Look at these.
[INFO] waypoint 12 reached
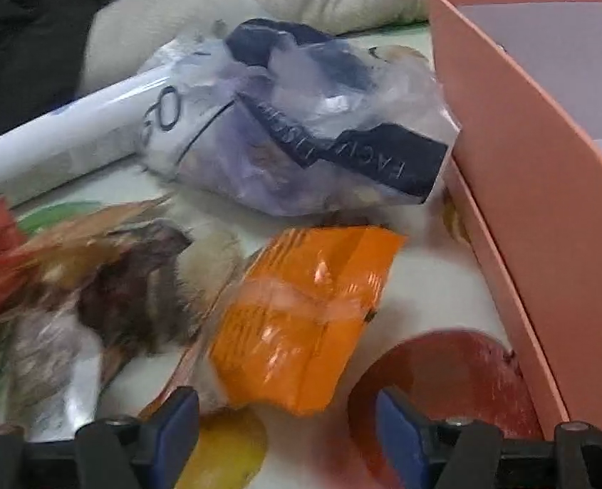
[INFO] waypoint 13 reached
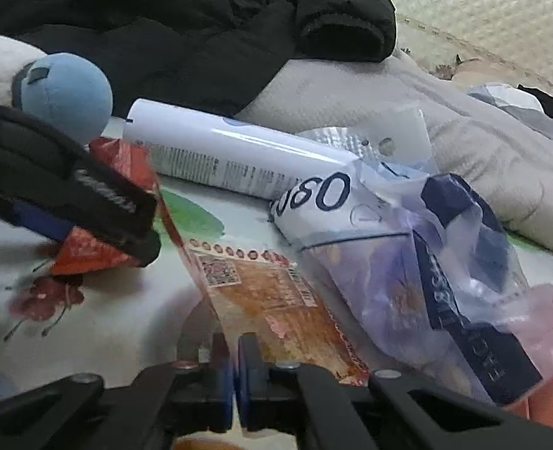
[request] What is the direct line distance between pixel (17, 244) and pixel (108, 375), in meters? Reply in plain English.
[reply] Estimated: 0.116 metres.
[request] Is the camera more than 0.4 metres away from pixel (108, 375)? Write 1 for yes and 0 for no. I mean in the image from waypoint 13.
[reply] 0
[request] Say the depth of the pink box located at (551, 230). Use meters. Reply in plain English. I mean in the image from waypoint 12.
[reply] 0.156 metres from the camera.
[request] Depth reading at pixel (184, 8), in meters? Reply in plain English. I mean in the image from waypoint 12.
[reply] Pixel (184, 8) sits about 0.488 metres away.
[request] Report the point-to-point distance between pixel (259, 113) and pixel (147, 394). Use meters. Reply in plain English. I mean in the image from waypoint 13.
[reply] 0.446 metres or so.
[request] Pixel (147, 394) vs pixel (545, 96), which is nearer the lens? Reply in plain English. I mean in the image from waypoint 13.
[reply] It's pixel (147, 394).
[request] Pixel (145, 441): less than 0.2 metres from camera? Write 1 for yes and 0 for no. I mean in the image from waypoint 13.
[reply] 1
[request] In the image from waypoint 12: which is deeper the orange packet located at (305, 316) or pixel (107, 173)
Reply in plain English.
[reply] Pixel (107, 173) is farther.
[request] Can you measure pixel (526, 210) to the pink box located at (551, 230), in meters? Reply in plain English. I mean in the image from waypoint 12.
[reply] I'd say 0.023 metres.
